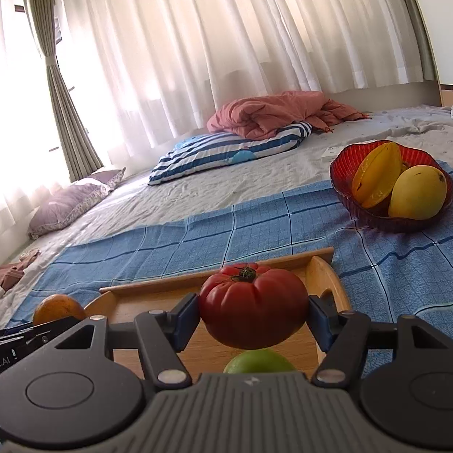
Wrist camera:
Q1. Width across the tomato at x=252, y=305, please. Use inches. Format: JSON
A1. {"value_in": 2.0}

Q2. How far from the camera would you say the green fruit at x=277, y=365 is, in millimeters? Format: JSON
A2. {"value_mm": 188}

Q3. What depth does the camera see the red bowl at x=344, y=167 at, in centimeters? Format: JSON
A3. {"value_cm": 46.4}

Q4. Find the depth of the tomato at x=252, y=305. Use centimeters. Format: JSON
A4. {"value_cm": 11.9}

